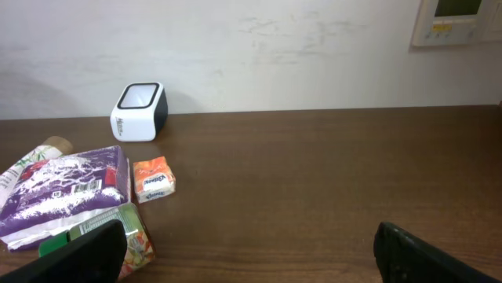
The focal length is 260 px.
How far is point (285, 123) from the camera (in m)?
0.56
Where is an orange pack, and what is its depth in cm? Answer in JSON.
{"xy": [154, 177], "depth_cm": 36.9}
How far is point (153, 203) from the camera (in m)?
0.36
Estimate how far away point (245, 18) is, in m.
0.54
